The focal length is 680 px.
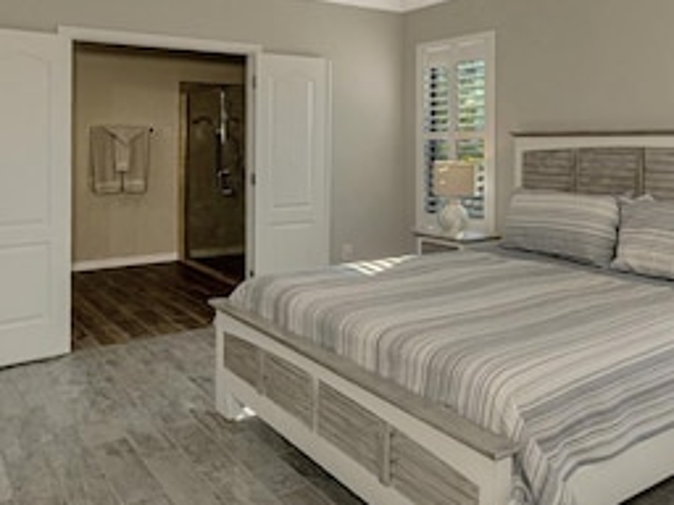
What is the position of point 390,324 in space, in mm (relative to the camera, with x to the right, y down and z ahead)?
(222, 256, 2672)

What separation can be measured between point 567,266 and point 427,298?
1098 mm

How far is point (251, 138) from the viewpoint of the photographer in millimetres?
5442

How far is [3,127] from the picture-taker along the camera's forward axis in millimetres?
4472

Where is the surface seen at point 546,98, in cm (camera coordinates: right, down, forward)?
(152, -111, 463)

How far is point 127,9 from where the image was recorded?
15.7 ft

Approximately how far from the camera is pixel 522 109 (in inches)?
191

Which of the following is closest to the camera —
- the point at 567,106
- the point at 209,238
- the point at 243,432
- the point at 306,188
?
the point at 243,432

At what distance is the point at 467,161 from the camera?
5.24 m

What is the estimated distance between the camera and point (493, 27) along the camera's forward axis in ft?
16.5

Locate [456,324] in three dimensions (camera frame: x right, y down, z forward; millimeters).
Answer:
(475, 261, 2661)

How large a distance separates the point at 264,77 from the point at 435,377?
363 cm

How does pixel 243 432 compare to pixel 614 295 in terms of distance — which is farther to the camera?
pixel 243 432

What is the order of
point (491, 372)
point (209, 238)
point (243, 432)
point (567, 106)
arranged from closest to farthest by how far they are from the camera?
point (491, 372) < point (243, 432) < point (567, 106) < point (209, 238)

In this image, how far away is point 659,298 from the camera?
292cm

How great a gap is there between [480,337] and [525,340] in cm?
16

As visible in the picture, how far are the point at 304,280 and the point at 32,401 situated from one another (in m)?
1.75

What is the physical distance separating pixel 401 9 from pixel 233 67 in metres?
2.66

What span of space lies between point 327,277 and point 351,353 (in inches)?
31.3

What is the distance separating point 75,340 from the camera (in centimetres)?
524

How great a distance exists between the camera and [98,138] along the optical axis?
783cm

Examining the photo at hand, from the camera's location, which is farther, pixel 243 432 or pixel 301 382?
pixel 243 432

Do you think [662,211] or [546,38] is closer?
[662,211]
